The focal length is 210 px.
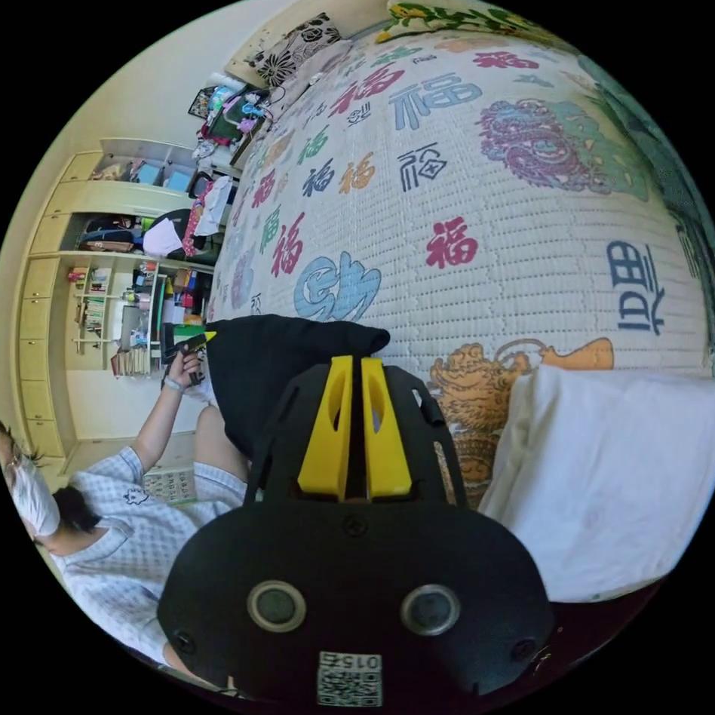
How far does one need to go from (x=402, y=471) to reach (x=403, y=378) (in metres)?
0.047

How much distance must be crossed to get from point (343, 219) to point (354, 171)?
7.8 cm

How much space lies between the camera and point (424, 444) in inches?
2.72

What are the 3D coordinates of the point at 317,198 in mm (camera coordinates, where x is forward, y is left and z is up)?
(262, 59, 235)

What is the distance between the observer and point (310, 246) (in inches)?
10.54

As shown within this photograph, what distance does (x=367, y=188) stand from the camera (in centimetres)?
20.2

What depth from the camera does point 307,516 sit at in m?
0.045

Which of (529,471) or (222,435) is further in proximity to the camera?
(222,435)

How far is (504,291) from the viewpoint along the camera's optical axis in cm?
12.2

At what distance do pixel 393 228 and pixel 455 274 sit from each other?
81 millimetres

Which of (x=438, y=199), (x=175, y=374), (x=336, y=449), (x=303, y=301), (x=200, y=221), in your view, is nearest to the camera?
(x=336, y=449)

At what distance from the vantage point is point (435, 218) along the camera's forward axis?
0.153 meters

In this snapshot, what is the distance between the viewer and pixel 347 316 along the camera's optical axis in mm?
221

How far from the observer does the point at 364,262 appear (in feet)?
0.675

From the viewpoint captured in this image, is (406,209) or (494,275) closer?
(494,275)

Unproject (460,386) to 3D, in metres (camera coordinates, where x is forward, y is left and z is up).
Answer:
(0.143, -0.075, -0.021)

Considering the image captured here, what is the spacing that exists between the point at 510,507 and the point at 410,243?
0.203m

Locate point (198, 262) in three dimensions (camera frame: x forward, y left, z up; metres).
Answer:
(1.672, 1.601, 0.962)

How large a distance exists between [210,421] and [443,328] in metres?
0.694

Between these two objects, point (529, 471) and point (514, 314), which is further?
point (514, 314)

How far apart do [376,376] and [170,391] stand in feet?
2.325

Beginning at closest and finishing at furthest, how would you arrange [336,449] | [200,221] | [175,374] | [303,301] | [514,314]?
1. [336,449]
2. [514,314]
3. [303,301]
4. [175,374]
5. [200,221]

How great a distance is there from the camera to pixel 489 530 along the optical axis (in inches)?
1.51
